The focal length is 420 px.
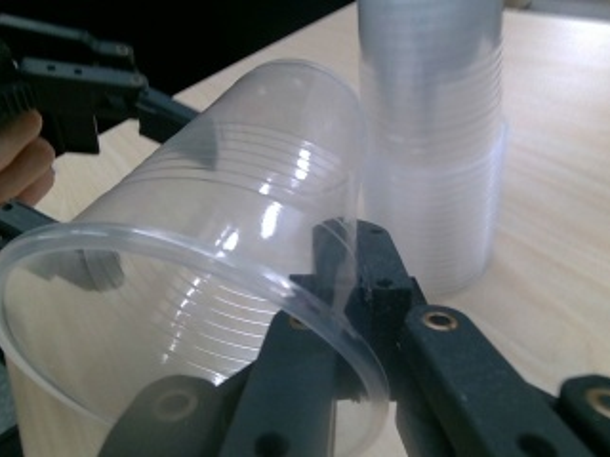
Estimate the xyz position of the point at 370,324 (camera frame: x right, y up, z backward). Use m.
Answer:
(0.013, -0.019, -0.081)

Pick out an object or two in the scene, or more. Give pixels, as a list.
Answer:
- cup [193, 286]

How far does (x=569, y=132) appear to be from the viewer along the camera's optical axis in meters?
0.310

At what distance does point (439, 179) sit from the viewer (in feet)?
0.586

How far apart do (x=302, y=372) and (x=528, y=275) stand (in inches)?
8.51

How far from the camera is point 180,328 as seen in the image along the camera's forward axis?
14.8 centimetres

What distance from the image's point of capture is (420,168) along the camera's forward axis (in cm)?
17.7

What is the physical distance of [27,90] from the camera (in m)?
0.170

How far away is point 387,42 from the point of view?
0.155m

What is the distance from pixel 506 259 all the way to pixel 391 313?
0.635 ft

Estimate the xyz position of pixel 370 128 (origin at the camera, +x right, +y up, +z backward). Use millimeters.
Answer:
(30, 45, -187)

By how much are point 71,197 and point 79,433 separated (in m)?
0.251

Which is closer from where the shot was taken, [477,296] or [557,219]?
[477,296]

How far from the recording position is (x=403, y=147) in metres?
0.176

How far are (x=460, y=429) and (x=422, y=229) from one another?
155 millimetres

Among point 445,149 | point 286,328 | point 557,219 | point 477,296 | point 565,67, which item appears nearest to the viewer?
point 286,328

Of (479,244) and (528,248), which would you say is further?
(528,248)

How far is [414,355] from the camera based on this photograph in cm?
6.8
